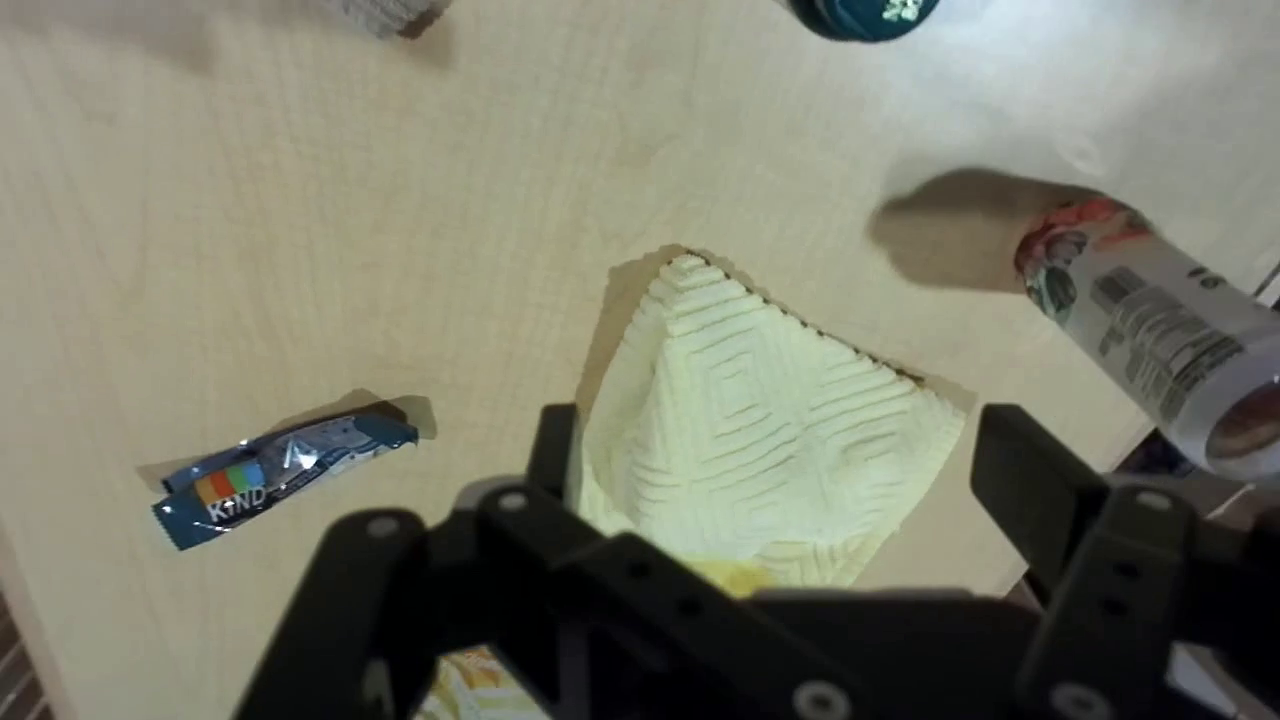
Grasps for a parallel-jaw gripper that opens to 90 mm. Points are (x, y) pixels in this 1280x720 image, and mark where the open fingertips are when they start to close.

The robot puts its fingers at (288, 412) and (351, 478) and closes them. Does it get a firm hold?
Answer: Yes

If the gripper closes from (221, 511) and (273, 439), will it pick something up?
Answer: No

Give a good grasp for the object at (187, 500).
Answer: [[218, 430], [293, 508]]

